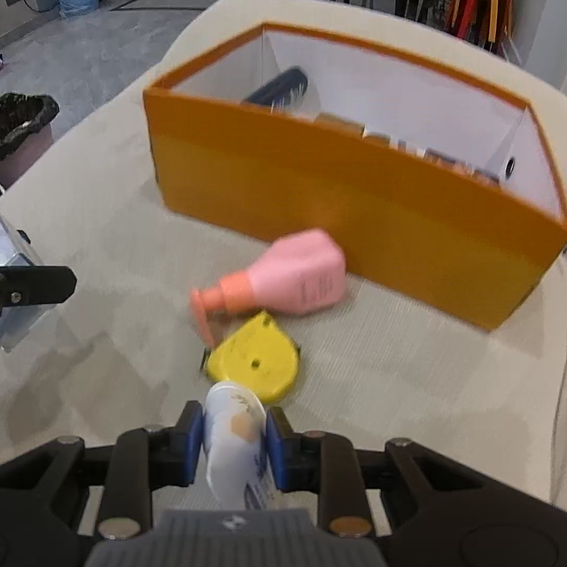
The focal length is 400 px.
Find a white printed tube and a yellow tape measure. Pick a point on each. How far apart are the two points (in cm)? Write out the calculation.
White printed tube: at (234, 430), depth ≈ 12.0 cm
Yellow tape measure: at (252, 360), depth ≈ 24.3 cm
Gap in the image plane ≈ 1.4 cm
Depth gap = 24.3 - 12.0 = 12.3 cm
Total distance = sqrt(gap in the image plane^2 + depth gap^2) = sqrt(1.4^2 + 12.3^2) = 12.4 cm
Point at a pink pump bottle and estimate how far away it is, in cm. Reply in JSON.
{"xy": [288, 283], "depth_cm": 24.5}
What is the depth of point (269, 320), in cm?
25.5
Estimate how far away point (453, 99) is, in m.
0.30
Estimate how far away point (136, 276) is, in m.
0.30
